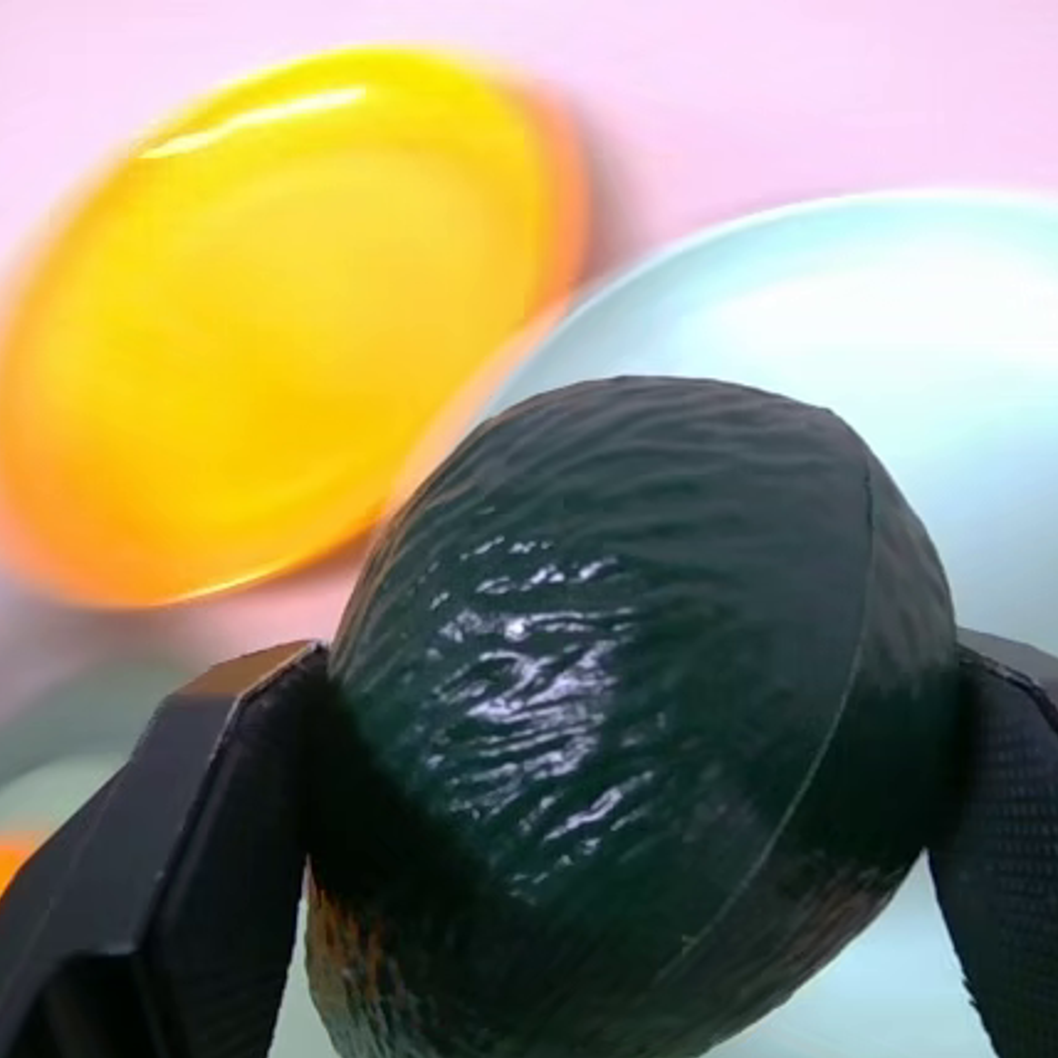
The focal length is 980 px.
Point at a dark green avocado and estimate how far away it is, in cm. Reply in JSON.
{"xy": [636, 742], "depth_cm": 7.1}
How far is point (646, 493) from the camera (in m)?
0.08
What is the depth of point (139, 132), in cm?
36.8
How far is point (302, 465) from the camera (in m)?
0.26
